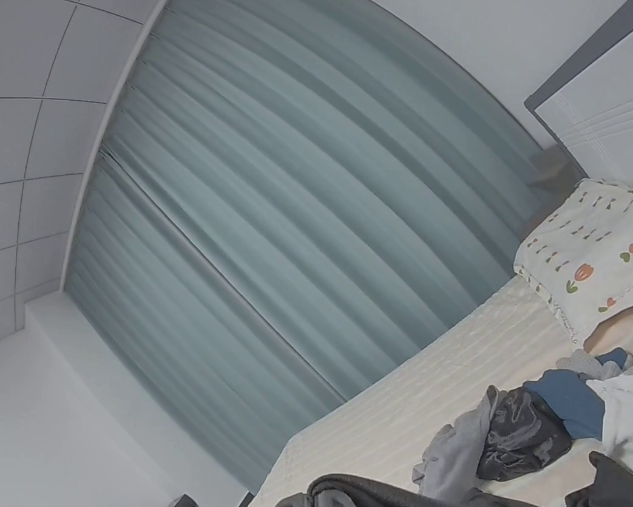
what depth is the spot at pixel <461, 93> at 136.8 centimetres from the camera.
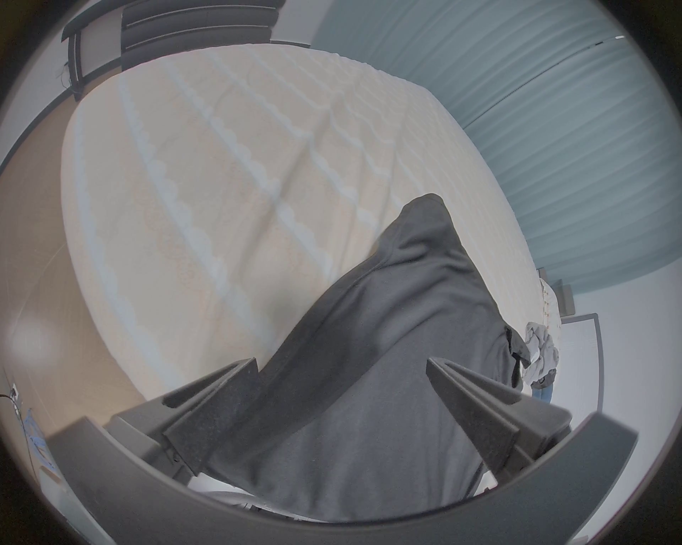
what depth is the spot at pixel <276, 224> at 14.9 centimetres from the camera.
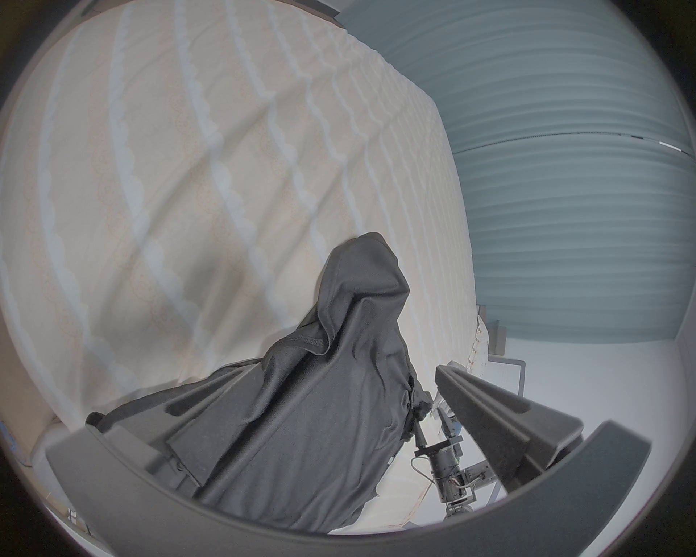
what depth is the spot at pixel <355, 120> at 24.9 centimetres from the camera.
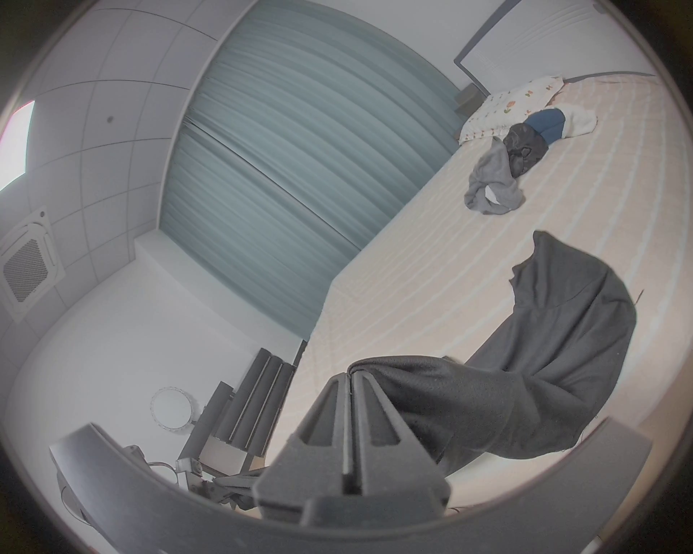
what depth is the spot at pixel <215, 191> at 170.2 centimetres from the camera.
